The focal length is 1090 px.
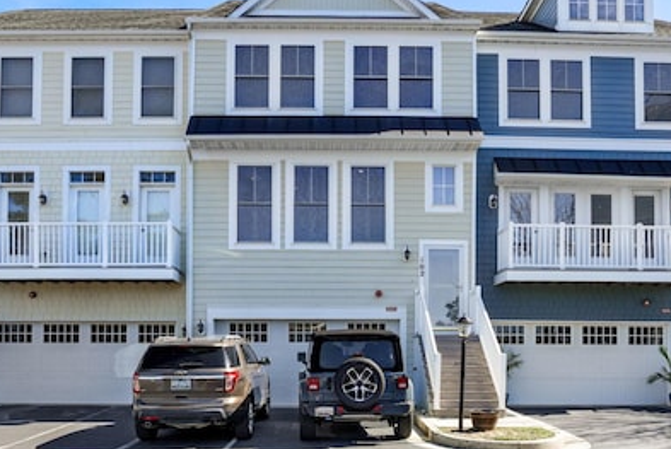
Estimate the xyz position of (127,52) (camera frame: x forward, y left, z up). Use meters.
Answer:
(25.76, 4.93, 4.08)

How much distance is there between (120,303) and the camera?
25392 millimetres

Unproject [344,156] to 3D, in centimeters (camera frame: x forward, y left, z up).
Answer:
(2491, -20, 156)

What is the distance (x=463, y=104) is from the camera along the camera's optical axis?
2521cm

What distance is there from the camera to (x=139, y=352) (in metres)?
25.5

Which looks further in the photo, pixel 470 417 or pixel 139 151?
pixel 139 151

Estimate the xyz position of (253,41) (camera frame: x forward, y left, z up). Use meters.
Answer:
(25.24, 1.90, 4.24)

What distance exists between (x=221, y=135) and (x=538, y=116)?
7607mm

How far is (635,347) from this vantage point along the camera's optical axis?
2589 cm

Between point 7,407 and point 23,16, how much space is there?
10.0 metres

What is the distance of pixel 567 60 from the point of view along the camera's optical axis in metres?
26.1

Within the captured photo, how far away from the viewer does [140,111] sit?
25704 millimetres

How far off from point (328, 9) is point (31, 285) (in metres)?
9.46

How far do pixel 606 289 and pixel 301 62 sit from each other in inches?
353

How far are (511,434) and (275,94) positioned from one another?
1103cm

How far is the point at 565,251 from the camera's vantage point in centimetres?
2464

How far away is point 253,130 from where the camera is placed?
24391 millimetres

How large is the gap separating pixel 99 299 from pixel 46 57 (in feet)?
19.3

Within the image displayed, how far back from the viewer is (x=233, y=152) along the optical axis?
973 inches

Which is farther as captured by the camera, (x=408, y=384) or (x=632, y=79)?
(x=632, y=79)
